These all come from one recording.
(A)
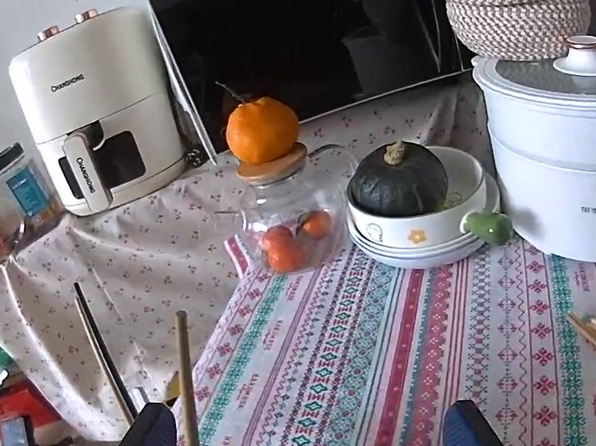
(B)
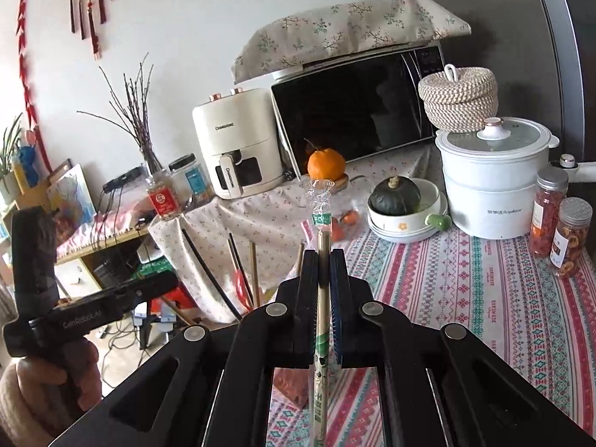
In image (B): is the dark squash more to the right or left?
right
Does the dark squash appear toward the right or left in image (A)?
right
